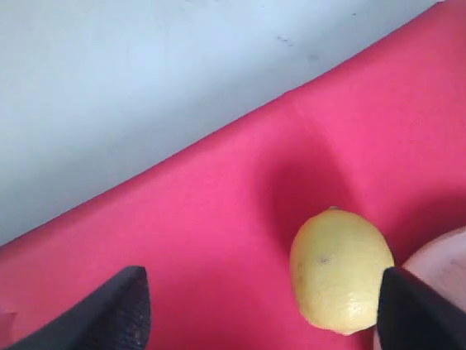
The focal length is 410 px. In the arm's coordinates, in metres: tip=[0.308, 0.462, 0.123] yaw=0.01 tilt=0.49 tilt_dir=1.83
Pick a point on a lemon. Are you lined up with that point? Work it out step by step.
Lemon: pixel (340, 254)
Going straight down, the gripper lands at: (286, 267)
Error right in the image: about 0.028 m
Error up in the image: about 0.009 m
Image right, in the arm's axes = (cos(yaw), sin(yaw)) = (cos(0.01), sin(0.01)) = (1.000, 0.010)
Image up, in the arm's axes = (-sin(yaw), cos(yaw)) = (-0.010, 1.000)
Move = error right * image right + error up * image up = 0.028 * (1.000, 0.010) + 0.009 * (-0.010, 1.000) = (0.028, 0.009) m
Goal = tip + move = (0.308, 0.462) + (0.028, 0.009) = (0.336, 0.471) m
Length of the move = sqrt(0.028^2 + 0.009^2) = 0.029 m
Lined up (within 0.02 m)? 0.029 >= 0.02, so no
